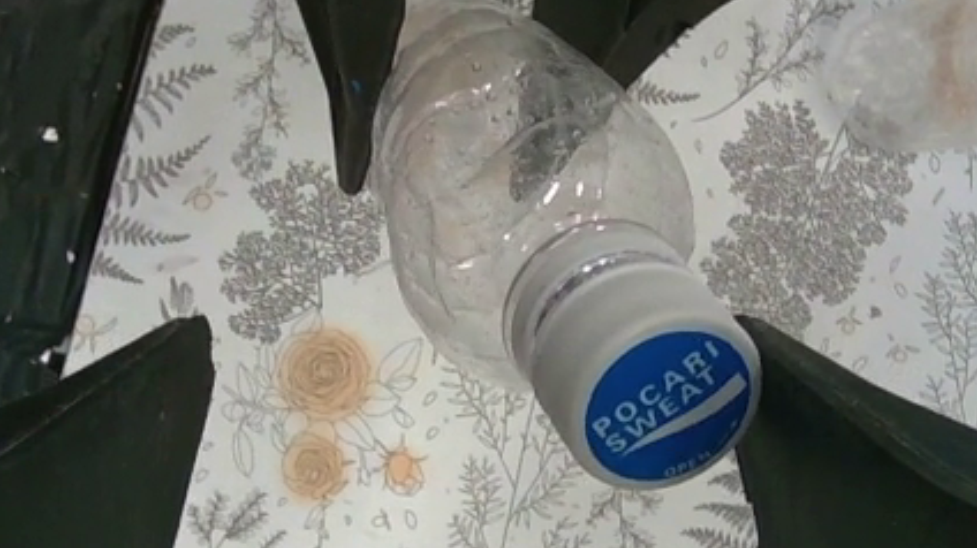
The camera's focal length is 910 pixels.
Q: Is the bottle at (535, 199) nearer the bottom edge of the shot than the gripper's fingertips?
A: No
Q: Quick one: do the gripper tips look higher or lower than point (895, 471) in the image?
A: Higher
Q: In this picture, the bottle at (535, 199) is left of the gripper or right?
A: Right
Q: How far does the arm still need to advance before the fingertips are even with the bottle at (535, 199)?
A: ~0.021 meters
